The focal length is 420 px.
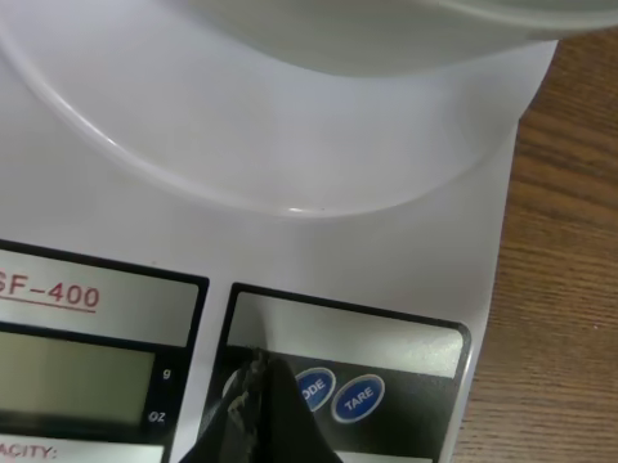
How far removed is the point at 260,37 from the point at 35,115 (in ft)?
0.158

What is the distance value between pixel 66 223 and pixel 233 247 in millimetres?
37

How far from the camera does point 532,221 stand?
0.156m

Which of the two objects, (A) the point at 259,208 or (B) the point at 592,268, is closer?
(A) the point at 259,208

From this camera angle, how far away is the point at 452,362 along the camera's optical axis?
11.9cm

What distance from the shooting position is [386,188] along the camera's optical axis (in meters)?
0.096

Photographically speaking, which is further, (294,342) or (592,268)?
(592,268)

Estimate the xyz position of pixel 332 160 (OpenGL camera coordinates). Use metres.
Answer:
(0.005, 0.015, -0.090)

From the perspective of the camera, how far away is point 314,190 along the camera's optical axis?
0.293 ft

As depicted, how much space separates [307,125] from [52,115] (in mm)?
52

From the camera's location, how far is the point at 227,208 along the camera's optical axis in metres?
0.094

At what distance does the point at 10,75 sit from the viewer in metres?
0.079

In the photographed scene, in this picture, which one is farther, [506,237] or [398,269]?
[506,237]

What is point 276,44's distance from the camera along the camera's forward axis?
0.264 feet

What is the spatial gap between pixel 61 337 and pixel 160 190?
3.9 centimetres

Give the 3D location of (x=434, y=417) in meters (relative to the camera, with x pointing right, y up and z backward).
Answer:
(0.034, -0.051, -0.118)

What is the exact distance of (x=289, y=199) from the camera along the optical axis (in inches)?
3.48
